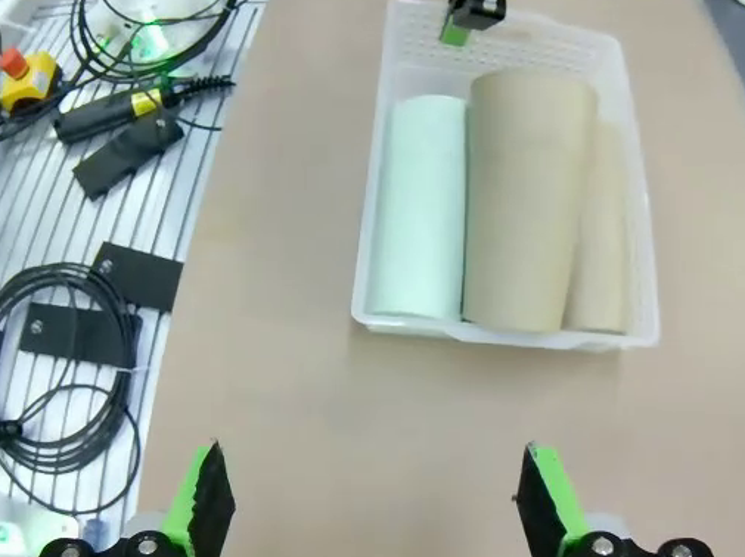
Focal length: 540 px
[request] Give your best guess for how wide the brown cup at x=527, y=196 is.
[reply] 7.4 centimeters.
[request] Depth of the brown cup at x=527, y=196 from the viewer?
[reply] 30.6 centimeters.
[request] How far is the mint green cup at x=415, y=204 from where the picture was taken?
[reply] 35.3 centimeters.
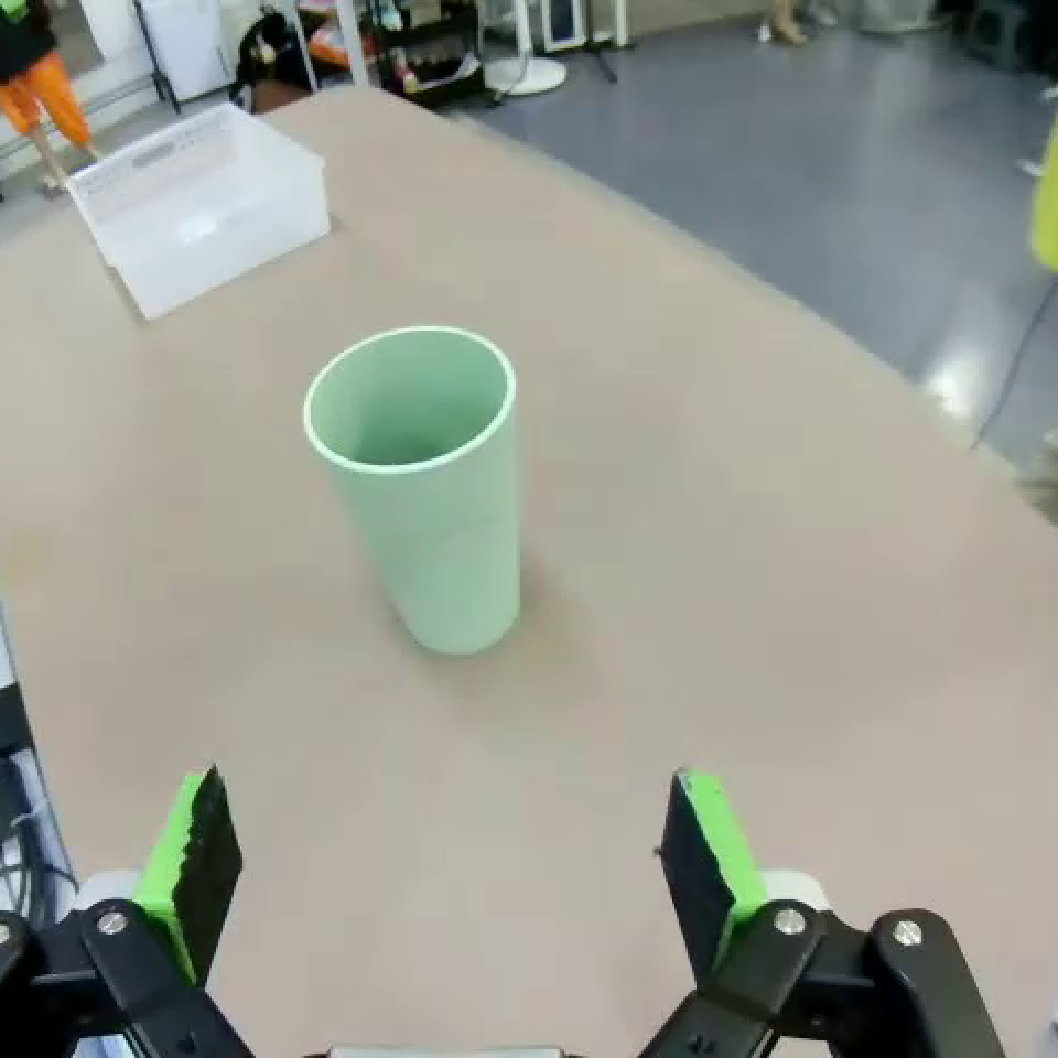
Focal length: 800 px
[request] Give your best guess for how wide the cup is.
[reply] 7.7 centimeters.
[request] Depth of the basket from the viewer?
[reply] 64.6 centimeters.
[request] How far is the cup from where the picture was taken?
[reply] 30.5 centimeters.
